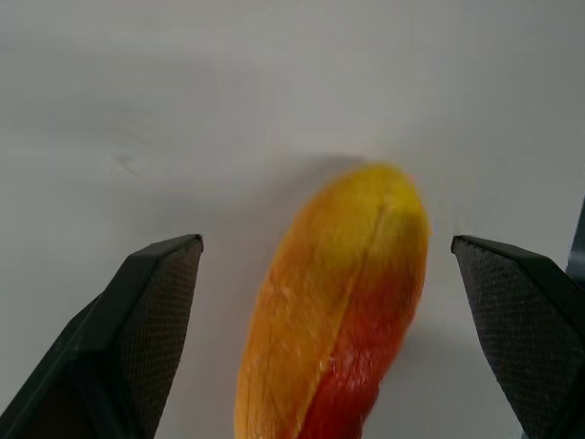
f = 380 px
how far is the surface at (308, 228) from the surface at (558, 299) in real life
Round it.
6 centimeters
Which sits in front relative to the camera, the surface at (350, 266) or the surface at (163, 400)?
the surface at (163, 400)
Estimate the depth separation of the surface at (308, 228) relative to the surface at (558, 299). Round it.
5 centimeters
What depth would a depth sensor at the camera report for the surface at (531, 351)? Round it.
7 centimeters
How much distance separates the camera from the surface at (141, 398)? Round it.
7 centimeters
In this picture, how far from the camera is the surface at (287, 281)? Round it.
11 centimeters
